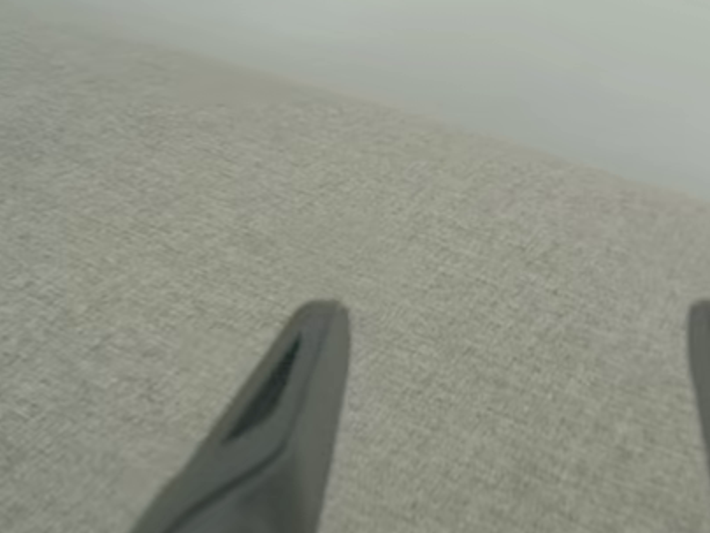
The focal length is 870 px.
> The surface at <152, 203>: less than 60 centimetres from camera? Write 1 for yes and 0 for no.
1
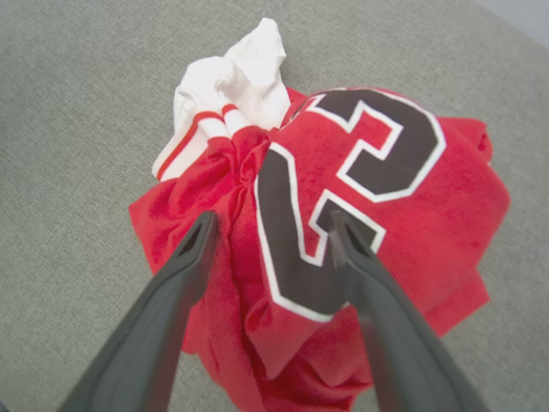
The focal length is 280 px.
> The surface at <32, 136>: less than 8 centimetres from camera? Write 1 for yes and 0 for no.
0
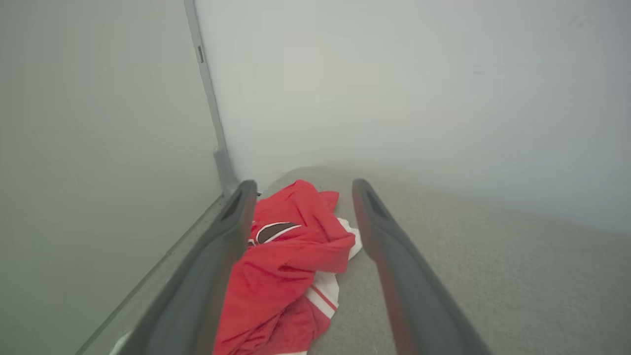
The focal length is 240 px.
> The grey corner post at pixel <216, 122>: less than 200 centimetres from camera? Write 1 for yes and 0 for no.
1
